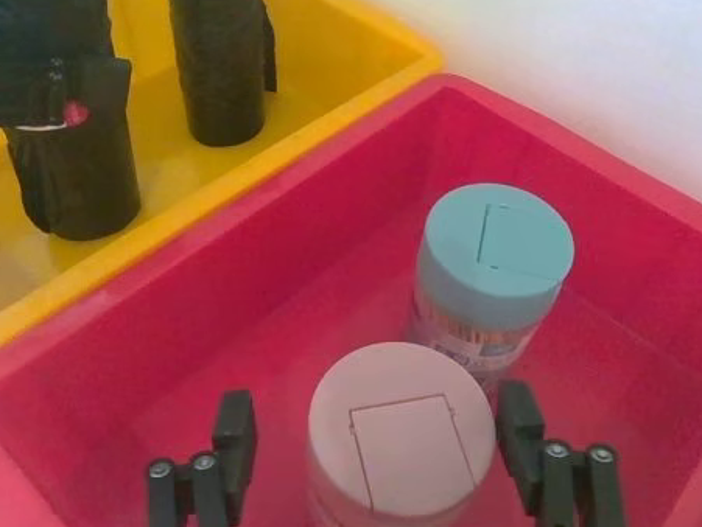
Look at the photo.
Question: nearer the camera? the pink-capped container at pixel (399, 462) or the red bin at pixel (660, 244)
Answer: Looks like the pink-capped container.

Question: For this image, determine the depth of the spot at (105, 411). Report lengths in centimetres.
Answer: That's 21.9 centimetres.

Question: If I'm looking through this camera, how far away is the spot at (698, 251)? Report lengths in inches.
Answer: 9.1 inches.

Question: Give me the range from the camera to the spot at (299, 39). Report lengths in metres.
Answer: That's 0.342 metres.

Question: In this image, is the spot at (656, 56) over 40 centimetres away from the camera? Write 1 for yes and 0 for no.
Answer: 0

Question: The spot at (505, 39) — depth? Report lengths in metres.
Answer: That's 0.297 metres.

